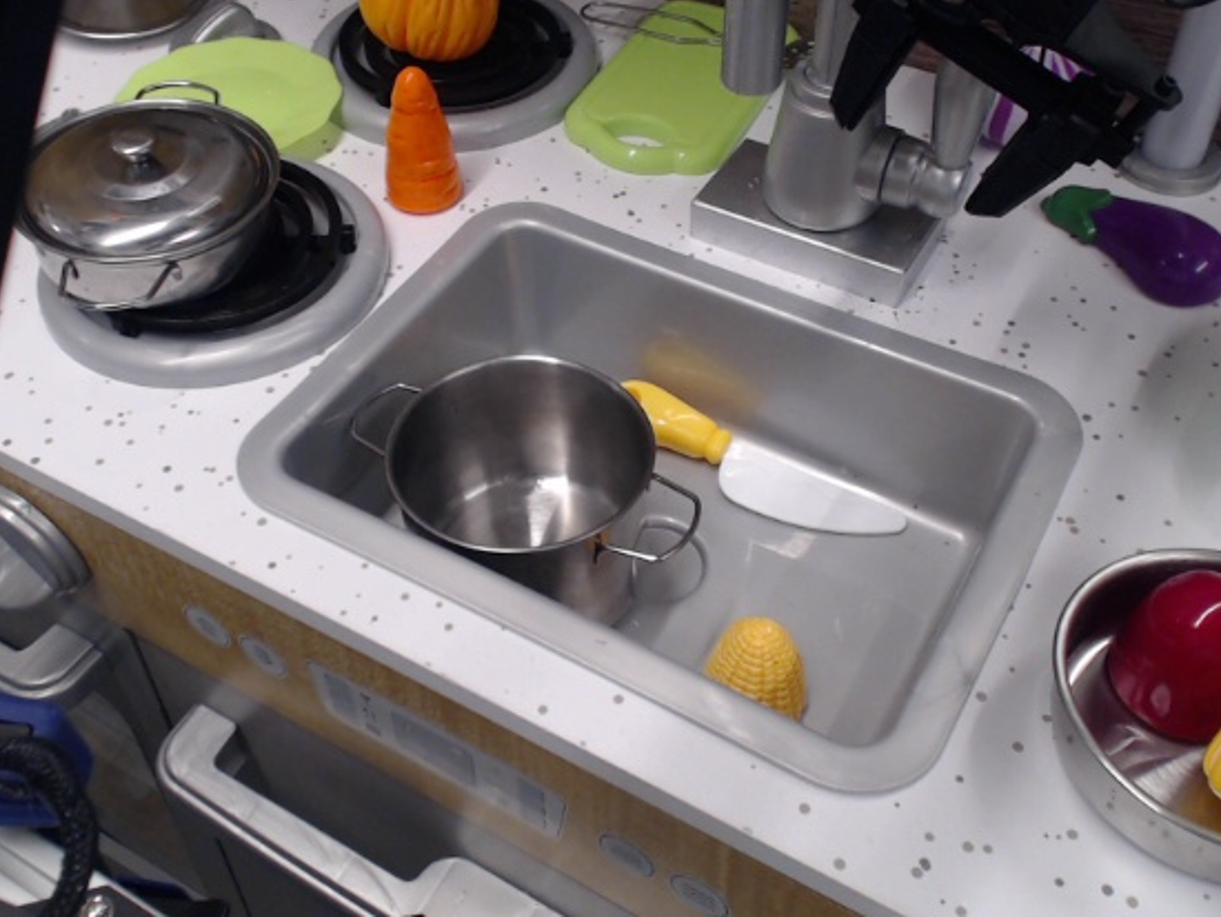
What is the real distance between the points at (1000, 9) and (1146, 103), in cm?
5.2
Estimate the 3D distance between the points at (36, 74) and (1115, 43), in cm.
33.7
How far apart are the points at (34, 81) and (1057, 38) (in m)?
0.317
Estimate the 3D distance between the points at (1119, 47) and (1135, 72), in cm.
1.0
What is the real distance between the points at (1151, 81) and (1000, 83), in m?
0.043
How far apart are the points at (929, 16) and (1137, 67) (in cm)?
6.3
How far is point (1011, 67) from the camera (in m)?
0.410
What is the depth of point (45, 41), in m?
0.146
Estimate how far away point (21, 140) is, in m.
0.150
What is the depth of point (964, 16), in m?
0.415
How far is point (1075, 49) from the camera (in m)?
0.391
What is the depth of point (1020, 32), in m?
0.391
